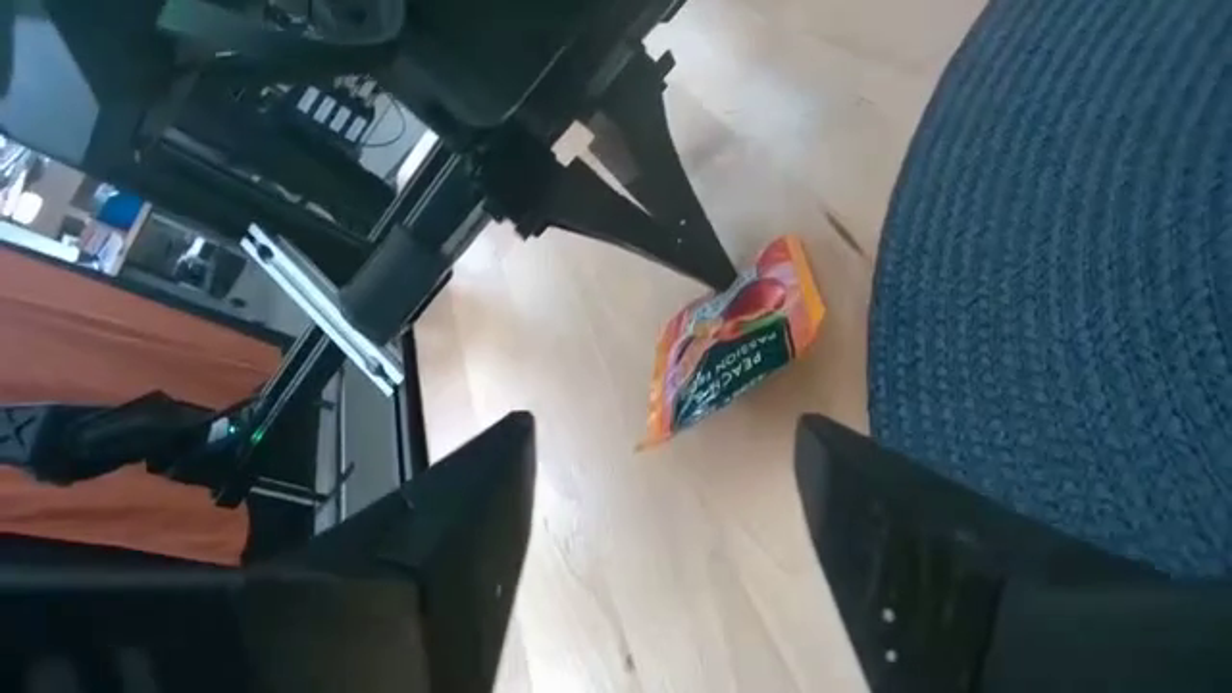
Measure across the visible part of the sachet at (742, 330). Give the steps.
Real size ≈ 7.0 cm
Edges: (647, 401), (816, 276)
Apparent size = √((816 − 647)² + (401 − 276)²) = 210 px
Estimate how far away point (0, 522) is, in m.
1.62
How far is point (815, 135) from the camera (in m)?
0.23
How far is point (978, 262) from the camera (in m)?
0.16
